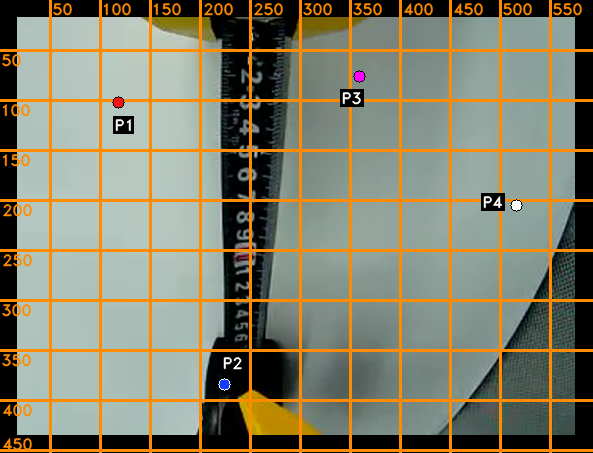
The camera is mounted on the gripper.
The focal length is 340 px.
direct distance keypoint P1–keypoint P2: 14.9 centimeters
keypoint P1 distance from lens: 12.3 centimeters
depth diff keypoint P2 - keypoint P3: 3.1 centimeters
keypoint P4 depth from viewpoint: 18.8 centimeters
